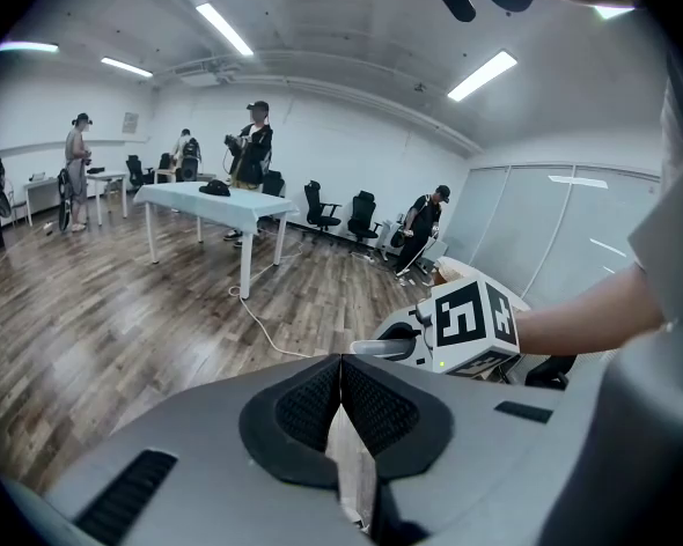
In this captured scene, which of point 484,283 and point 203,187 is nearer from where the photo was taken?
point 484,283

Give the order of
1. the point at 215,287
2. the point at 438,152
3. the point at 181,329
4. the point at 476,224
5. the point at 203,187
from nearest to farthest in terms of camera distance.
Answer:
1. the point at 181,329
2. the point at 203,187
3. the point at 215,287
4. the point at 476,224
5. the point at 438,152

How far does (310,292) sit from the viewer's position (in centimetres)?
175.4

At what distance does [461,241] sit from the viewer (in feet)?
9.308

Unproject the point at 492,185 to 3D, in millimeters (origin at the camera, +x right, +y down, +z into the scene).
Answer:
(2529, -1446, 2200)

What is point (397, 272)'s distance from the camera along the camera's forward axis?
297.2cm

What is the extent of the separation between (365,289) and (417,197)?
2468 mm

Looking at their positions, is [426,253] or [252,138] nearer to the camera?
[252,138]

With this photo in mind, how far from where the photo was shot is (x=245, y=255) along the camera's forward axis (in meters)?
1.162

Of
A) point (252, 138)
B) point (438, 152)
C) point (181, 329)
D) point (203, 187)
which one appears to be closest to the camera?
point (181, 329)

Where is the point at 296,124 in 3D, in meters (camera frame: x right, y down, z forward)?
(-0.893, -3.004, 2.819)

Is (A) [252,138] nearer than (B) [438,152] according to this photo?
Yes

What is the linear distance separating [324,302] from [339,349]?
1.824 ft

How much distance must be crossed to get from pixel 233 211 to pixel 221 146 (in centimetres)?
367.2

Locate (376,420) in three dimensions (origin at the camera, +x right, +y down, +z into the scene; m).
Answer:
(0.018, 0.074, 0.072)

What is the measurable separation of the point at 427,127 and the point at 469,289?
3.860 m

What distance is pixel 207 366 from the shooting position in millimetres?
767

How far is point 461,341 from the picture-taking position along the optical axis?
127mm

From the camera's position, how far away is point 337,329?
1408 millimetres

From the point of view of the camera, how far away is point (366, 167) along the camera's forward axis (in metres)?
3.130

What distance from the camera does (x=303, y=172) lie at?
3.212 meters

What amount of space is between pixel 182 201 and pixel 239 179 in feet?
3.041

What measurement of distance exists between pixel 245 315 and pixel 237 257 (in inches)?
38.82
